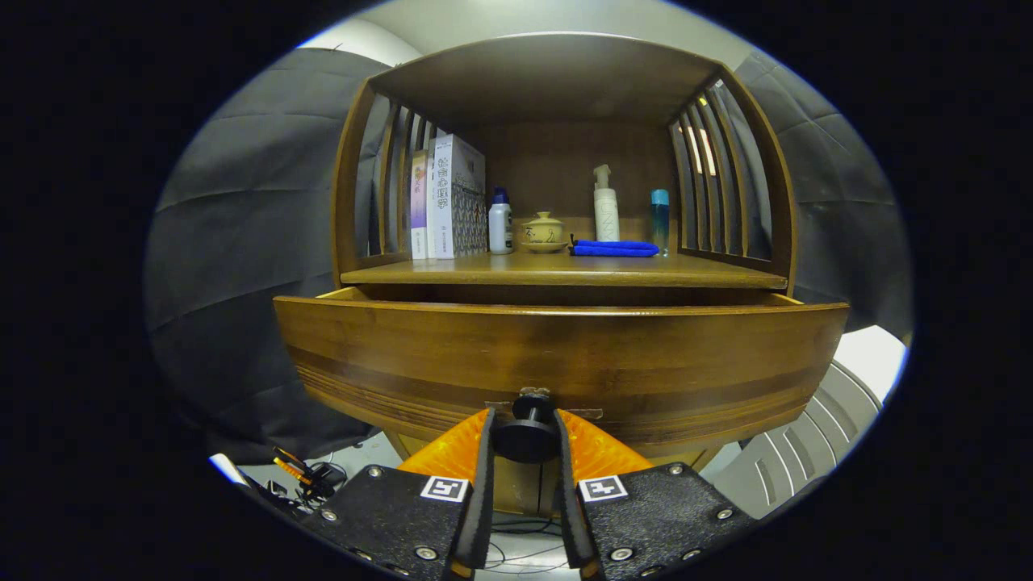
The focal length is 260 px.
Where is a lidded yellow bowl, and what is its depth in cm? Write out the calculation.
Location: (542, 233)
Edges: (523, 231), (563, 231)
Apparent span = 563 - 523 = 40 px
Real span ≈ 7.1 cm
Distance = focal length · real span / apparent span = 260 · 7.1 / 40 = 46.1 cm
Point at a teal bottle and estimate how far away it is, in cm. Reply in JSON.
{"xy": [660, 214], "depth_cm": 42.4}
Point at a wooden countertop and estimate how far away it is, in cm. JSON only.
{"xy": [565, 270], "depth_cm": 24.2}
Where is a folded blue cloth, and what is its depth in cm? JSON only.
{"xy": [615, 248], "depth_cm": 38.9}
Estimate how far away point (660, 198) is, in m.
0.41
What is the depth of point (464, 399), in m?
0.17
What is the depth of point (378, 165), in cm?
81.0
